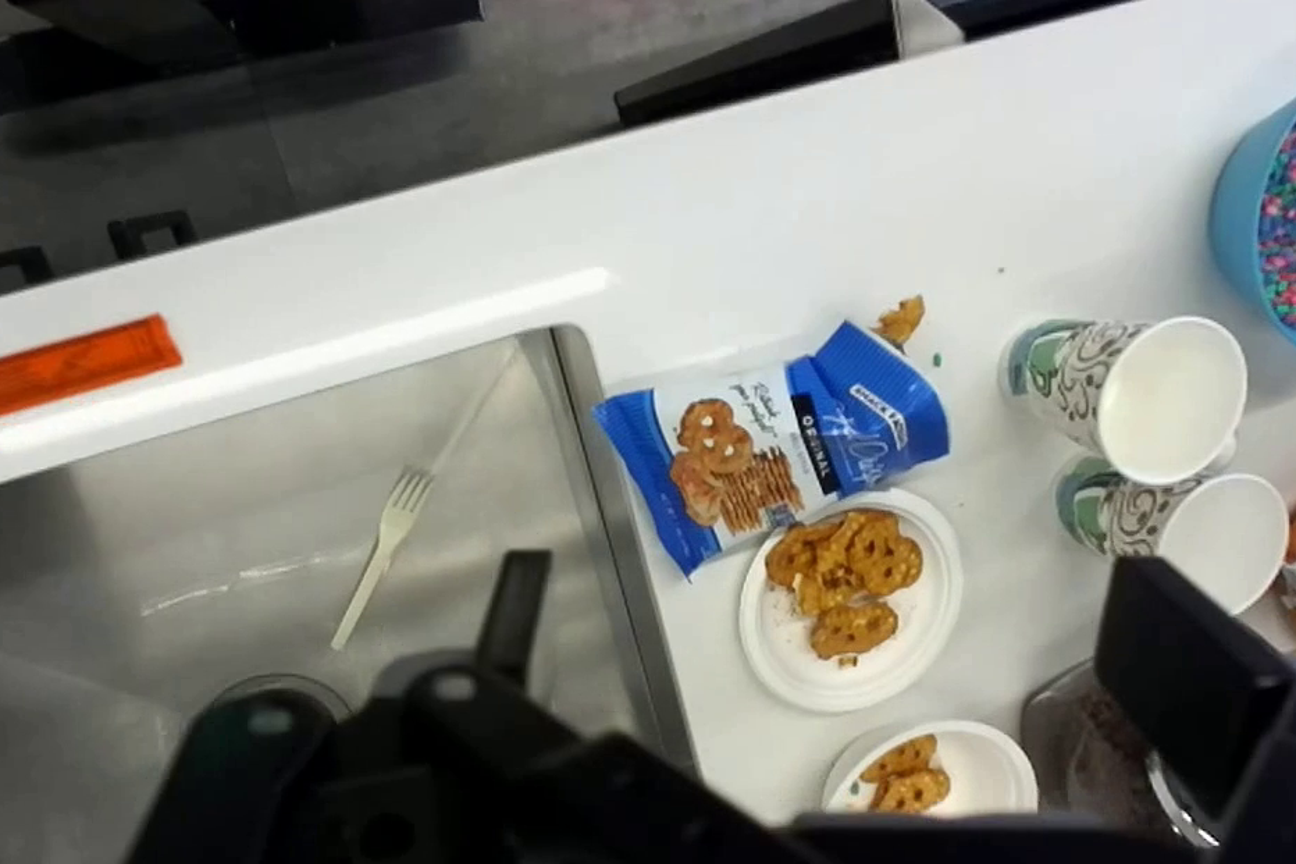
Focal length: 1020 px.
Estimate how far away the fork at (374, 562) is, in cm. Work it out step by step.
True span ≈ 15.5 cm
Edge pixels: (332, 648), (421, 470)
Span in the image = √((421 - 332)² + (648 - 470)²) = 199 px
Distance from the camera = focal length · true span / span in the image = 1020 · 15.5 / 199 = 79.4 cm
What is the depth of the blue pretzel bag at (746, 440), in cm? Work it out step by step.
True span ≈ 16.1 cm
Edge pixels: (640, 490), (910, 365)
Span in the image = √((910 - 640)² + (490 - 365)²) = 298 px
Distance from the camera = focal length · true span / span in the image = 1020 · 16.1 / 298 = 55.1 cm
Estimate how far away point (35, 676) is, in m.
0.729
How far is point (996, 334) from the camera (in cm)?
62.7
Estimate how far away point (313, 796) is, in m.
0.101
